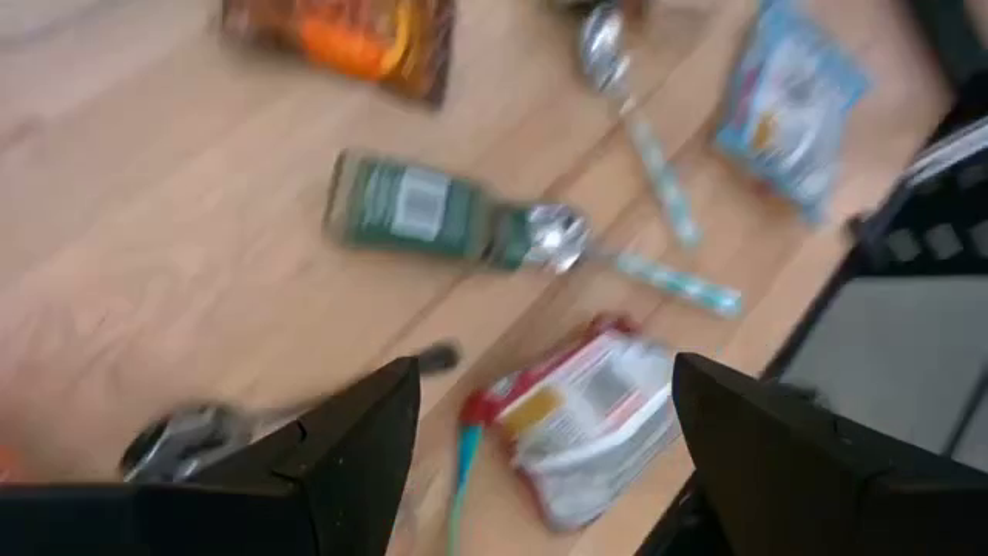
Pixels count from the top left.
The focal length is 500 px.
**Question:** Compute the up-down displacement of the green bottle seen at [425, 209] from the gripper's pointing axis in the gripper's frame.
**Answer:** 0.4 cm up

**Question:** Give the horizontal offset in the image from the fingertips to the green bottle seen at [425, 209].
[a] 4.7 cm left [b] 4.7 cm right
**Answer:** a

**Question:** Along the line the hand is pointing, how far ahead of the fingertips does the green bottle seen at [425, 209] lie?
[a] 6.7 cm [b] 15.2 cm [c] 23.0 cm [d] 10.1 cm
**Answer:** b

